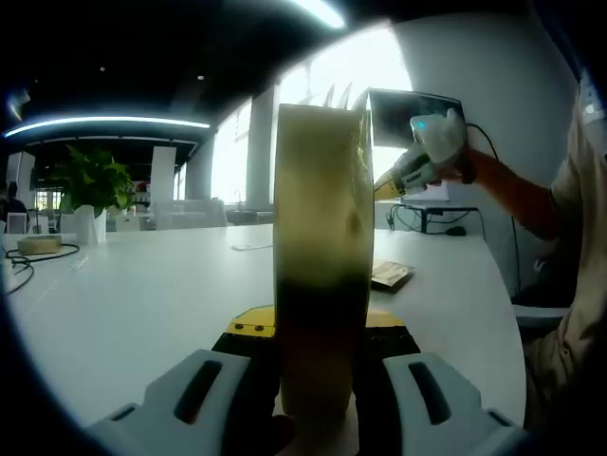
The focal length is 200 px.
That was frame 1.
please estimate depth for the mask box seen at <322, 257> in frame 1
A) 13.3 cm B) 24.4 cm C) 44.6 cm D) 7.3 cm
D) 7.3 cm
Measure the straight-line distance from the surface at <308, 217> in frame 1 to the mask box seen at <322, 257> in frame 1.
1.5 cm
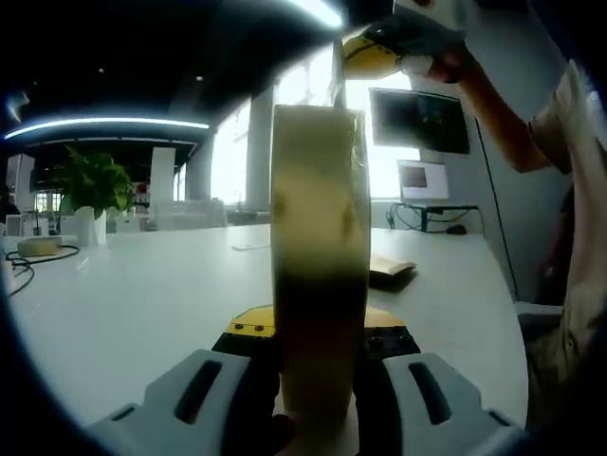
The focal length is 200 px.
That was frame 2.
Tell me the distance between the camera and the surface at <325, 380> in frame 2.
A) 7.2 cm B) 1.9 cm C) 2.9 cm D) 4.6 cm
A) 7.2 cm
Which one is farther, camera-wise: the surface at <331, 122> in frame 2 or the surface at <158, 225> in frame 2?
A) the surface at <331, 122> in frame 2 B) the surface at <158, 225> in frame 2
B) the surface at <158, 225> in frame 2
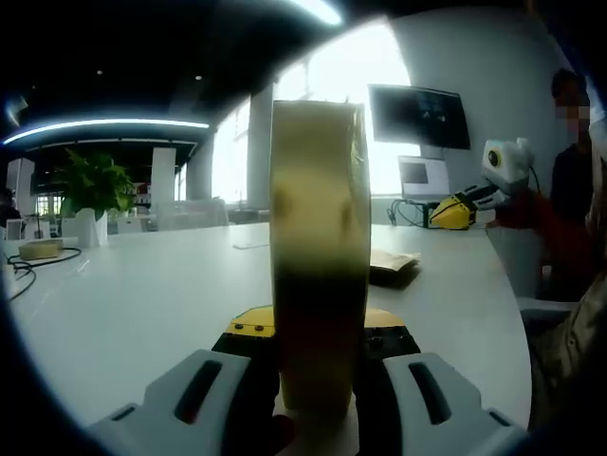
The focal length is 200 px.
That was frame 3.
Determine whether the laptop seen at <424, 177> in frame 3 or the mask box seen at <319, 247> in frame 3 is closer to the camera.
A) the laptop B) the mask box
B) the mask box
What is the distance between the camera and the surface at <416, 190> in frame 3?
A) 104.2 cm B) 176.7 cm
A) 104.2 cm
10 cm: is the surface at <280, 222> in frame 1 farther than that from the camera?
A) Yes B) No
B) No
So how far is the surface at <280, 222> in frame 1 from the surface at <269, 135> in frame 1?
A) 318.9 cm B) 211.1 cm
A) 318.9 cm
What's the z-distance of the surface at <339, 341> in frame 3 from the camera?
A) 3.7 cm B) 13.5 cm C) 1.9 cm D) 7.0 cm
D) 7.0 cm
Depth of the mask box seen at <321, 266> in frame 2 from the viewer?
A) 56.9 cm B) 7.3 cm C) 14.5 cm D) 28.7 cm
B) 7.3 cm
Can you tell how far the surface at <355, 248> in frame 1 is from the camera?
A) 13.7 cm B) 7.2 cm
B) 7.2 cm
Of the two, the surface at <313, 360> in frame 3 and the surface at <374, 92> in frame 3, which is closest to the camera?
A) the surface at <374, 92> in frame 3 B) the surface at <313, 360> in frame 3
B) the surface at <313, 360> in frame 3
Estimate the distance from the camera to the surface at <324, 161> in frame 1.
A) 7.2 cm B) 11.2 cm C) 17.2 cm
A) 7.2 cm
